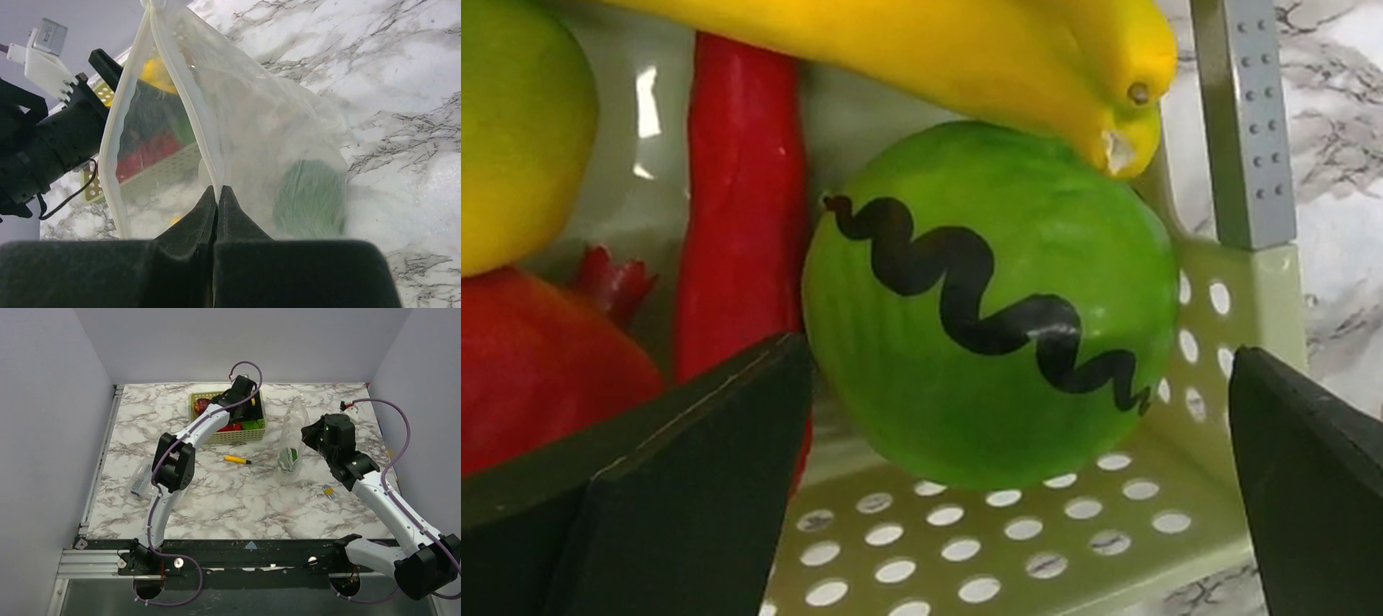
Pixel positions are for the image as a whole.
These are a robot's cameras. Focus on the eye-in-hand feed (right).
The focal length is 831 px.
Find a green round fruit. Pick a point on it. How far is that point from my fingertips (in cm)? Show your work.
Where the fingertips would meet: at (1012, 366), depth ≈ 14.9 cm
Green round fruit: at (991, 299), depth ≈ 14.7 cm
Ahead = object depth − fingertip depth = 14.7 − 14.9 = -0.2 cm
Right of the fingertips ≈ -0.4 cm
Down from the fingertips ≈ -1.2 cm
Distance = √(ahead² + right² + down²) = √((-0.2)² + (-0.4)² + (-1.2)²) = 1.3 cm
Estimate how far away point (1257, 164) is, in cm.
16.1
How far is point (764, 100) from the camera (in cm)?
18.5
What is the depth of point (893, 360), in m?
0.154
